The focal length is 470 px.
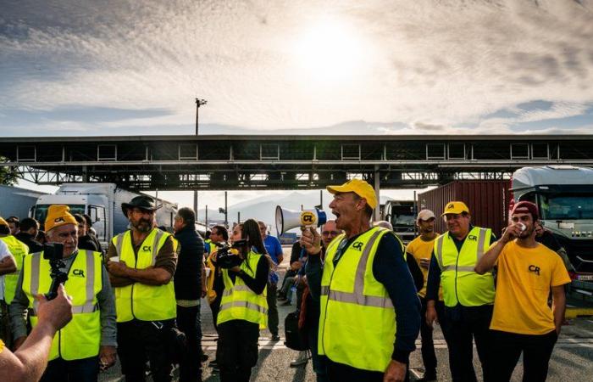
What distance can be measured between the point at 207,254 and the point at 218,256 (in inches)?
242

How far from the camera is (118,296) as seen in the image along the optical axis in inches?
174

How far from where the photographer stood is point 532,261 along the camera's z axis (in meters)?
4.02

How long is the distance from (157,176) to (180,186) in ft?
7.25

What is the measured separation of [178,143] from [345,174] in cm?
1258

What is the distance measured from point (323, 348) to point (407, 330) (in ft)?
2.24

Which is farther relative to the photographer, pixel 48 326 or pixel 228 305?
pixel 228 305

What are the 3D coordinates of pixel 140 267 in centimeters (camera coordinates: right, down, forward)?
(-145, 71, 438)

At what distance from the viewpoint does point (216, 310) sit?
19.7 ft

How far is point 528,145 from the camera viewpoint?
32.4 m

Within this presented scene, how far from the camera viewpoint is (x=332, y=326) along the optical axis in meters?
3.06

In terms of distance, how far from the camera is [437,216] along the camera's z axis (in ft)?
63.4

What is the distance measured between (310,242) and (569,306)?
31.9 feet

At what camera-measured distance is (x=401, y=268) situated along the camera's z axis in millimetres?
2875

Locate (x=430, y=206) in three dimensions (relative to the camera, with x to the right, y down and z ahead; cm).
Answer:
(585, 68, 2050)

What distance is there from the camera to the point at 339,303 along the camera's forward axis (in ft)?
9.91

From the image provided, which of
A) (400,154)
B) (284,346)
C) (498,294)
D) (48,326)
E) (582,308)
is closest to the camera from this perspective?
(48,326)

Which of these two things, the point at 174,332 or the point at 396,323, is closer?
the point at 396,323

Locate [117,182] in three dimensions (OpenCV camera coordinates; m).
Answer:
(-14.35, -0.64, 37.72)

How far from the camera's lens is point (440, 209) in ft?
61.9

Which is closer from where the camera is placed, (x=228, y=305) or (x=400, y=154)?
(x=228, y=305)

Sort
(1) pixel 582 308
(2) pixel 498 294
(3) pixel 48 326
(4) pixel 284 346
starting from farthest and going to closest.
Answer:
(1) pixel 582 308, (4) pixel 284 346, (2) pixel 498 294, (3) pixel 48 326

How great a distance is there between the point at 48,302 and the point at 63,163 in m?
31.0
